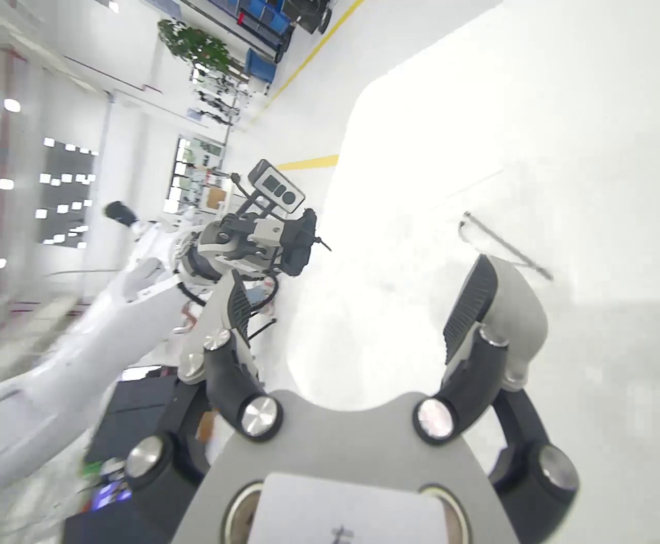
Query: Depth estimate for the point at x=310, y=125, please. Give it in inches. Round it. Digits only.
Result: 105
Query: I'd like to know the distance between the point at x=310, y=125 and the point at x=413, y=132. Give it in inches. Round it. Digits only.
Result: 108
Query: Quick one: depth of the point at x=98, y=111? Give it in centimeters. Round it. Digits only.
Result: 477
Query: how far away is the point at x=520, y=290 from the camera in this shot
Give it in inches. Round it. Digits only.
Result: 3
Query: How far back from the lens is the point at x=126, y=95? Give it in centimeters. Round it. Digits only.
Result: 487
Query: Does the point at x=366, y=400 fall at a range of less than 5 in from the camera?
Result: no
